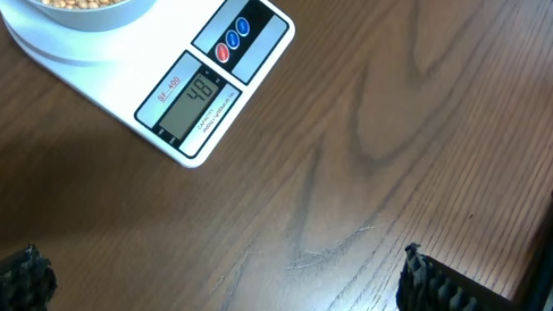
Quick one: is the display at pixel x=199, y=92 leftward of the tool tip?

Yes

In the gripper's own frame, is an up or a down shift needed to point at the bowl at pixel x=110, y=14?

Up

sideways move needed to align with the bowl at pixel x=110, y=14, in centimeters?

7.4 centimeters left

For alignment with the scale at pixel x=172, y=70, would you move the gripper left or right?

Left

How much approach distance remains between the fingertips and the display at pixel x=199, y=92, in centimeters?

Approx. 20.0 centimeters

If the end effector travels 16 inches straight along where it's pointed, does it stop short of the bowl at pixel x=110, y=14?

No

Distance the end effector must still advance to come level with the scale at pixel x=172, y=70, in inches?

Approx. 8.1 inches

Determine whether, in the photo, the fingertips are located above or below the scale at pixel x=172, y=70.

Below

